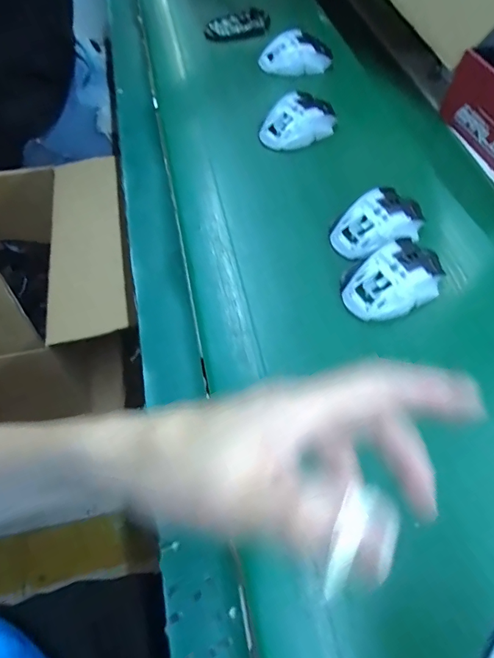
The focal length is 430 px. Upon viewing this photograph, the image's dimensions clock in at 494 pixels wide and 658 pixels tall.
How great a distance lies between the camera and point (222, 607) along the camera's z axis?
0.958 ft

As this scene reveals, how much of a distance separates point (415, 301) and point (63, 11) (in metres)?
0.74

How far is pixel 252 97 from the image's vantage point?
0.60m

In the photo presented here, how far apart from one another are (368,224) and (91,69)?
731 mm

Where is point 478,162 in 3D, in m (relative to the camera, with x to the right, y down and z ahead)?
(0.293, -0.211, 0.532)

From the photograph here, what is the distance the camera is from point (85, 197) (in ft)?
2.14

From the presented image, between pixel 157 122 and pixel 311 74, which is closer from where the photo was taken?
pixel 157 122

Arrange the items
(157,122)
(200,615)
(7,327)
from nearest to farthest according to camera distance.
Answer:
1. (200,615)
2. (7,327)
3. (157,122)

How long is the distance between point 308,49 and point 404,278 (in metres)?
0.42

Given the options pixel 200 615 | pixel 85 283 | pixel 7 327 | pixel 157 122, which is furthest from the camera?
pixel 85 283

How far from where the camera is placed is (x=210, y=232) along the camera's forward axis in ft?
1.52

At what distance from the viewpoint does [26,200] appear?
0.77 m

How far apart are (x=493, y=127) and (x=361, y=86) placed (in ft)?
0.65

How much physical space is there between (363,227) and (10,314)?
0.40 metres

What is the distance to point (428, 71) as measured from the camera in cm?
66.3

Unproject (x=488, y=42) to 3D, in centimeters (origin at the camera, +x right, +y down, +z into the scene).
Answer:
(31.1, -37.0, 53.7)

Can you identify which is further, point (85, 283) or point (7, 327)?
point (85, 283)

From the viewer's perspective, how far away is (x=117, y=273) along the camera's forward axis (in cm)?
71.2

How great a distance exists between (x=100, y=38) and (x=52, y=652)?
41.04 inches

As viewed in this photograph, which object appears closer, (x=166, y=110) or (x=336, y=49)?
(x=166, y=110)

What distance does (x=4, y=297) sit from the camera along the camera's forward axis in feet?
1.51

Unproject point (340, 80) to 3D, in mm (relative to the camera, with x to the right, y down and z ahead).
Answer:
(140, -373, 631)

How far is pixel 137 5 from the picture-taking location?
2.297ft
